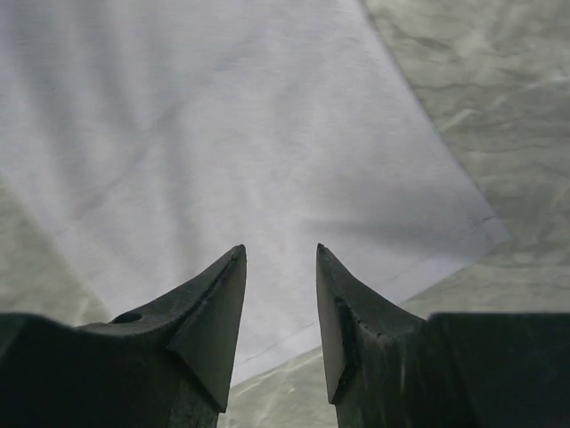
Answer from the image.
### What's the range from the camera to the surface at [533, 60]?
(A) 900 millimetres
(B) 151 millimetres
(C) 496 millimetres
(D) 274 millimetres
B

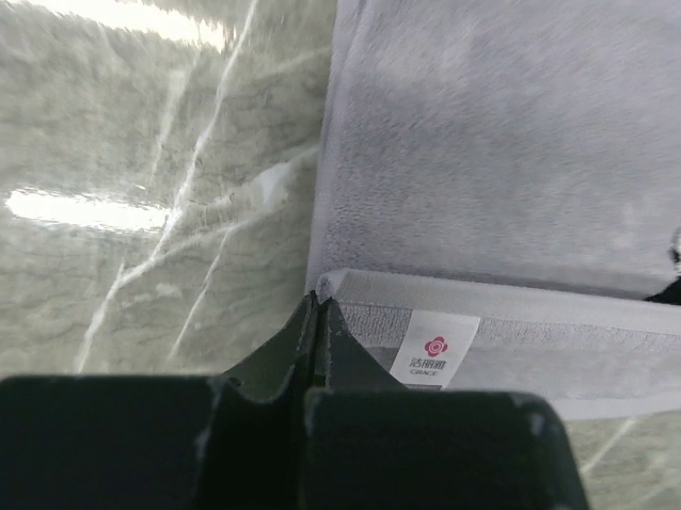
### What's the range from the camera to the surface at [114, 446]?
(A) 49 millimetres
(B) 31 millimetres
B

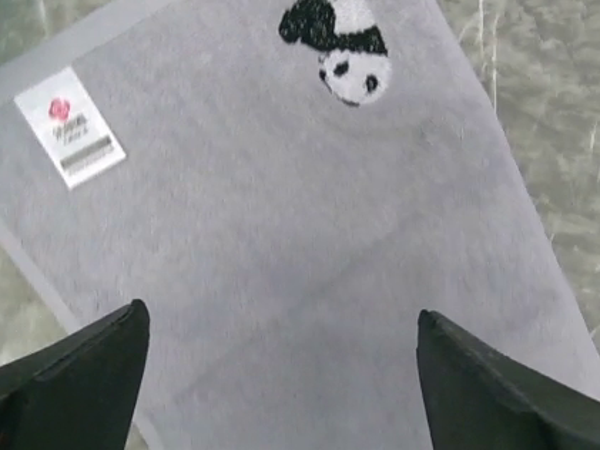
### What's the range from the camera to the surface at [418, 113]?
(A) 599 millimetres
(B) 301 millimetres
B

